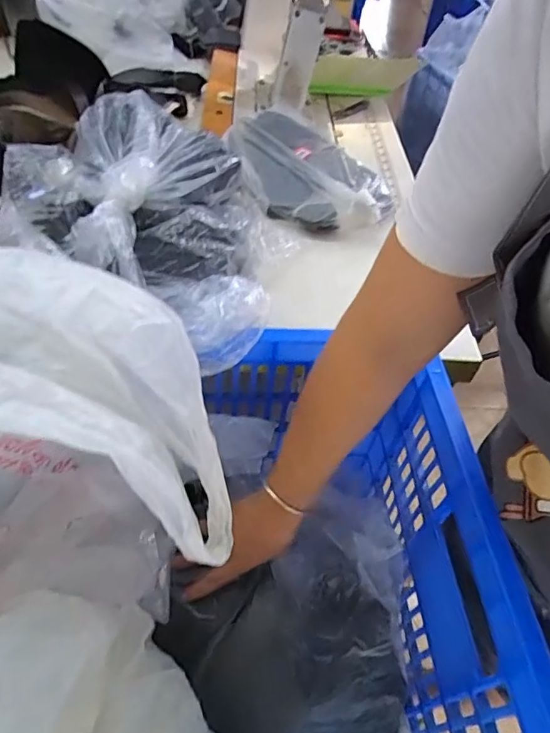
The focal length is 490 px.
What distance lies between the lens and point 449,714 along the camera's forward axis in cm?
41.7

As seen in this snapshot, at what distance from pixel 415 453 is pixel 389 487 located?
9.4cm

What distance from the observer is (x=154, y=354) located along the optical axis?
0.329m

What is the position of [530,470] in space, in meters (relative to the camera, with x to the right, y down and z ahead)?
(0.195, 0.080, 0.377)

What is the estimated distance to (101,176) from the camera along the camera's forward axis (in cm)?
45.4

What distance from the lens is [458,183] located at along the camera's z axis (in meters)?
0.254

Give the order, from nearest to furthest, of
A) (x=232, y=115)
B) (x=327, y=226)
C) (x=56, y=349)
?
(x=56, y=349), (x=327, y=226), (x=232, y=115)

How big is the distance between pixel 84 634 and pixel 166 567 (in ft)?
0.518

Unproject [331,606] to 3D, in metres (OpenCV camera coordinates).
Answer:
(0.061, 0.256, 0.528)

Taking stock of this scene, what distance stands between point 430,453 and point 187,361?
255mm

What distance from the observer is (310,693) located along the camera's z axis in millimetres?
476

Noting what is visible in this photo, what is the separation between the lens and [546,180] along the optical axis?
0.210m

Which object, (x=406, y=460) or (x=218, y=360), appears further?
(x=406, y=460)

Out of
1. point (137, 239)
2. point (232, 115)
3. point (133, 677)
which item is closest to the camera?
point (133, 677)

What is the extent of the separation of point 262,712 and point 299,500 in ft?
0.980

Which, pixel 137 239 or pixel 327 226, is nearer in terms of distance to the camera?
pixel 137 239

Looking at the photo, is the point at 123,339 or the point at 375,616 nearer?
the point at 123,339

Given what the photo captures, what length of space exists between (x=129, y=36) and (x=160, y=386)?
0.781m

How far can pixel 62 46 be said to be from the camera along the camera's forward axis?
2.230ft

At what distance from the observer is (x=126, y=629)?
15.32 inches

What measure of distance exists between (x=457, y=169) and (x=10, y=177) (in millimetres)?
485

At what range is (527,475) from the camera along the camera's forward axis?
37.7 cm

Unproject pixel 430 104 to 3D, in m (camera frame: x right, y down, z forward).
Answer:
(0.475, -0.802, 1.513)
